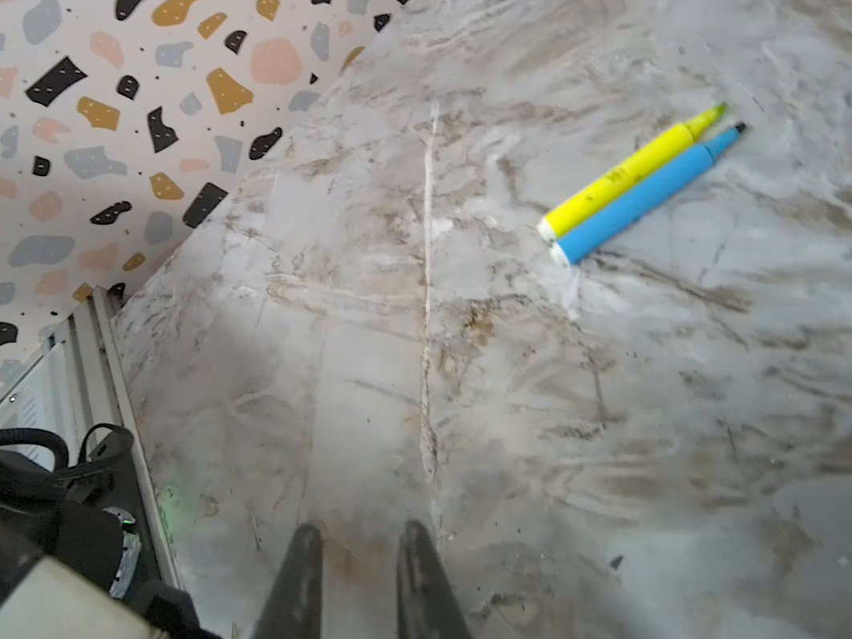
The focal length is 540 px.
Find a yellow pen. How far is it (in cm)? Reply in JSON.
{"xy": [681, 135], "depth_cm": 31.4}
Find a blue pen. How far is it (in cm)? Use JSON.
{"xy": [627, 209], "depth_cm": 30.9}
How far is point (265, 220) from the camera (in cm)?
51.3
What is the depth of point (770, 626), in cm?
20.0
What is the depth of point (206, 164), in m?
0.624
